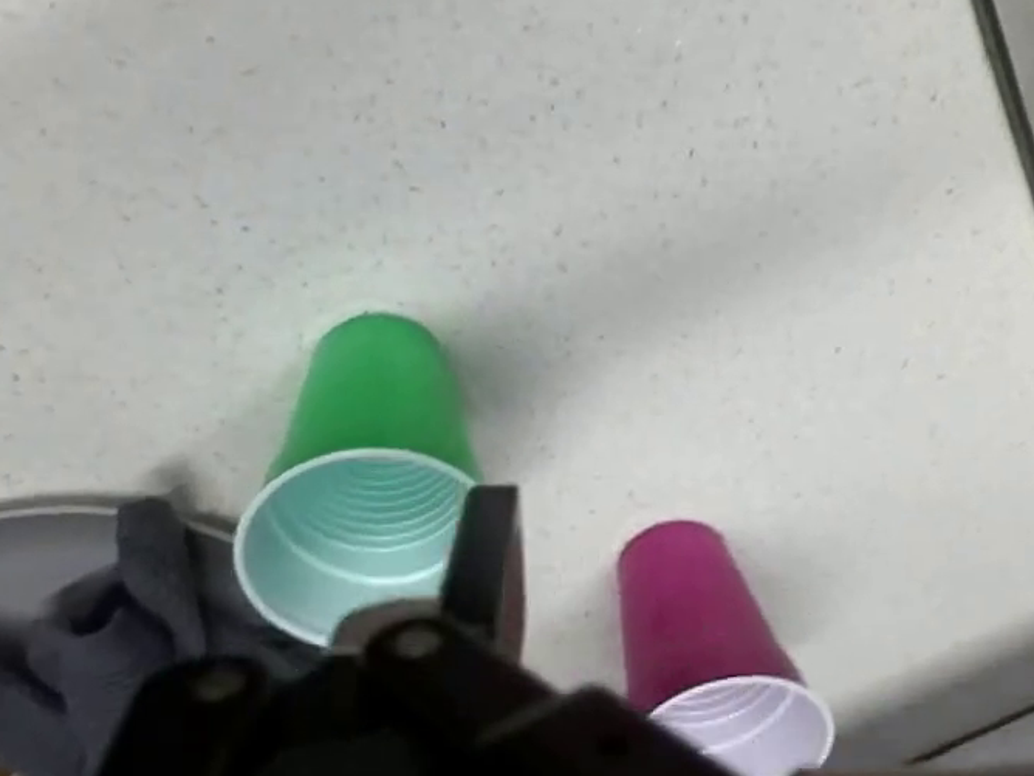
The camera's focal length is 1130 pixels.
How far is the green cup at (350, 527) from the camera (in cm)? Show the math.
Real size ≈ 13.1 cm
Edges: (302, 638), (435, 337)
Apparent size = √((435 - 302)² + (638 - 337)²) = 329 px
Distance from the camera = focal length × real size / apparent size = 1130 × 13.1 / 329 = 45.0 cm
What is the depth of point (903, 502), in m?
0.576
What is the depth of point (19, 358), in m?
0.453
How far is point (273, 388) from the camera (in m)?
0.479
